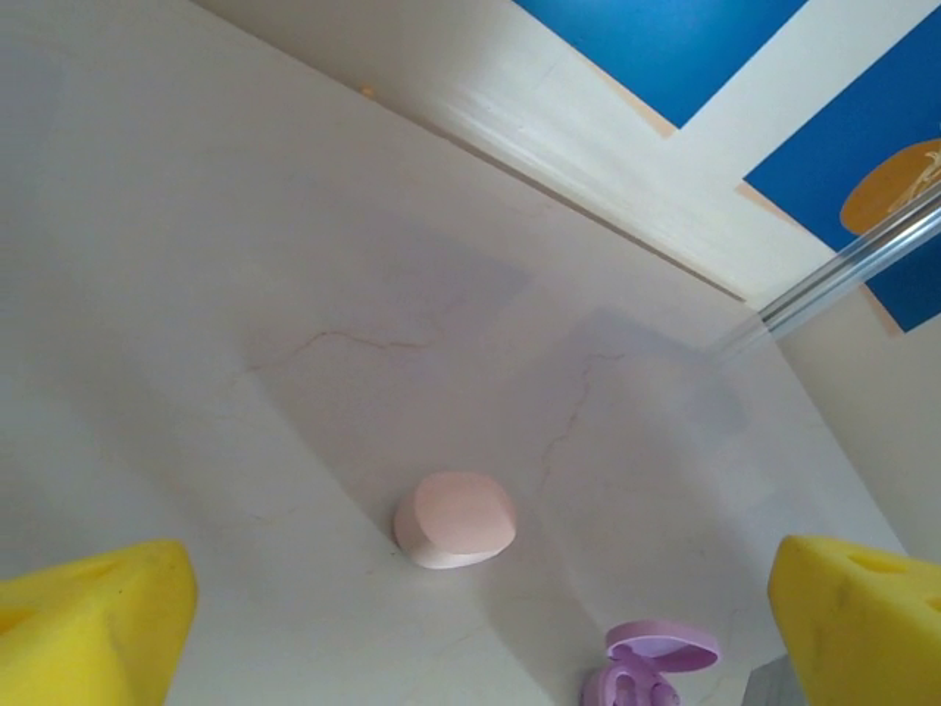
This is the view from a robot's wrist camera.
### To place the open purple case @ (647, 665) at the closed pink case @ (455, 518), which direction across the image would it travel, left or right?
Left.

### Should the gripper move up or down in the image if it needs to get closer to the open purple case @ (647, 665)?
Down.

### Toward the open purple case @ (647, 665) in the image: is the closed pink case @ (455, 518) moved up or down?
Down.

